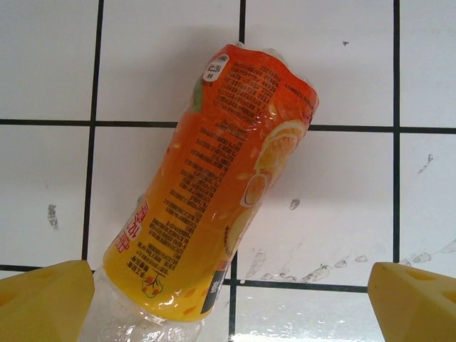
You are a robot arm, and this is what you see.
Compute the x-y correction (gripper frame, no approach) needed to point the gripper at the bottle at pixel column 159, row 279.
A: left 31 mm, down 23 mm
B: right 31 mm, up 23 mm
C: left 31 mm, up 23 mm
D: right 31 mm, down 23 mm
A: left 31 mm, down 23 mm

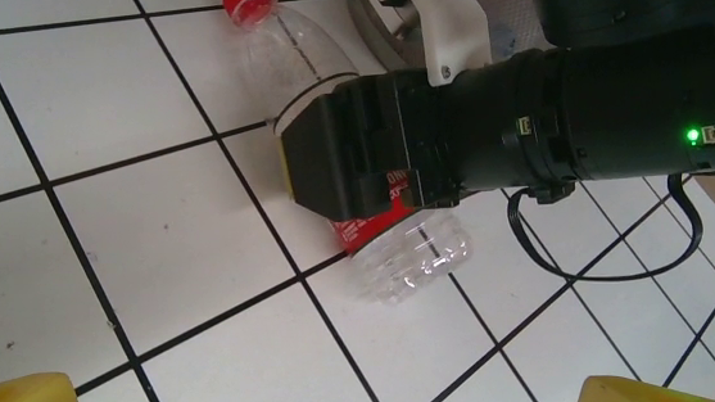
Compute the x-y correction (gripper frame, no approach) needed to point the gripper at the bottle at pixel column 277, row 44.
A: right 31 mm, down 24 mm
B: left 31 mm, up 24 mm
C: left 31 mm, down 24 mm
D: right 31 mm, up 24 mm
B: left 31 mm, up 24 mm

